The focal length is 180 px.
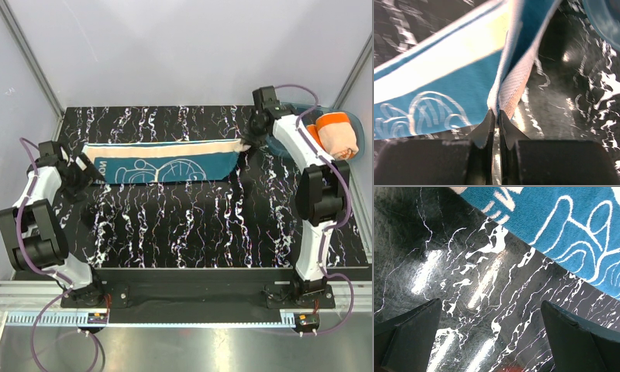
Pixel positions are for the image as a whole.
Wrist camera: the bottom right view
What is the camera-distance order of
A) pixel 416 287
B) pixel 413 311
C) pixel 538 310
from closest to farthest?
pixel 413 311, pixel 416 287, pixel 538 310

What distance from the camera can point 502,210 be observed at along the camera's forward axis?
0.167 meters

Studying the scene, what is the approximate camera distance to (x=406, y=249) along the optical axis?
164 millimetres

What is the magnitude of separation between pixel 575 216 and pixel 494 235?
107mm

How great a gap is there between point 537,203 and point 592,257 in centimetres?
14.3

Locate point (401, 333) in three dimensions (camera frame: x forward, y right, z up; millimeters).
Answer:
(82, -46, -26)

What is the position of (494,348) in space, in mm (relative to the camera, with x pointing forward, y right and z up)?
(299, -5, -118)

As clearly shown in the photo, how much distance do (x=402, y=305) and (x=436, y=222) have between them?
97 mm

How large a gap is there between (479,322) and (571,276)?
0.555 feet

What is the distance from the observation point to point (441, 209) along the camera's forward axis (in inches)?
6.28

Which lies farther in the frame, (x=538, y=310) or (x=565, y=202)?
(x=538, y=310)

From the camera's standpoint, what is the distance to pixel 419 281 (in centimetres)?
18.4

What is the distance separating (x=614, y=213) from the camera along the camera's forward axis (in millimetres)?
248

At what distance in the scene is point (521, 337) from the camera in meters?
0.319

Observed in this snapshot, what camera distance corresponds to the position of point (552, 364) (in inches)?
17.35

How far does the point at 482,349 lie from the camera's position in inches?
11.29

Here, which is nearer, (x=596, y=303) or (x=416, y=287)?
(x=416, y=287)
